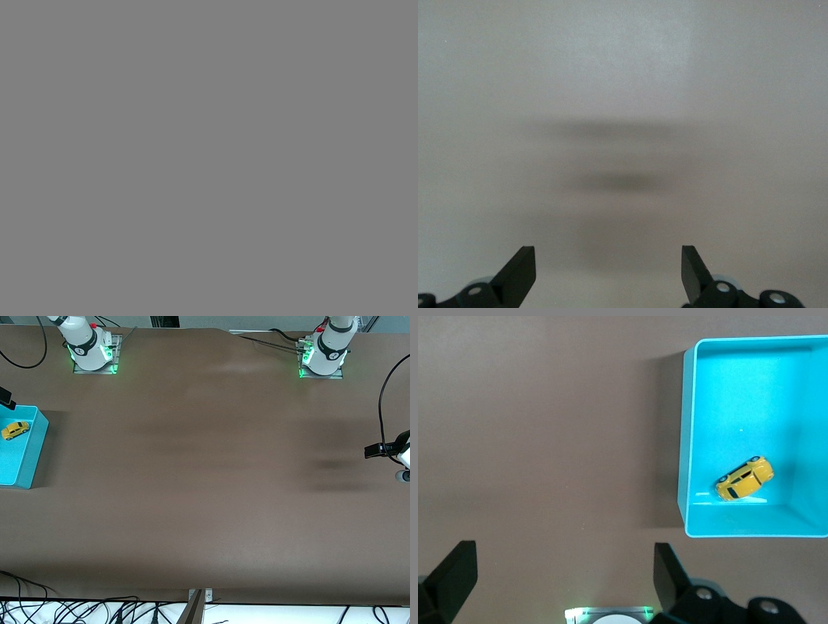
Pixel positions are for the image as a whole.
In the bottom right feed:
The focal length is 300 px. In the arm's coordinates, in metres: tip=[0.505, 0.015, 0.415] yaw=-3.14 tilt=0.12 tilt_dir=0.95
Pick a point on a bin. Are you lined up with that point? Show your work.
Bin: pixel (684, 446)
Spot straight below the gripper: (595, 424)
Gap right in the picture ≈ 0.156 m
Gap up in the picture ≈ -0.031 m
Picture right, in the arm's axes = (cos(yaw), sin(yaw)) = (cos(-3.14), sin(-3.14)) = (-1.000, -0.002)
Picture up, in the arm's axes = (-sin(yaw), cos(yaw)) = (0.002, -1.000)
Move = gap right × picture right + gap up × picture up = 0.156 × (-1.000, -0.002) + (-0.031) × (0.002, -1.000) = (-0.156, 0.031) m
Target = tip + move = (0.505, 0.015) + (-0.156, 0.031) = (0.349, 0.046) m
Distance to move = √((-0.156)² + 0.031²) = 0.159 m
Lined up (within 0.02 m)? 0.159 ≥ 0.02, so no
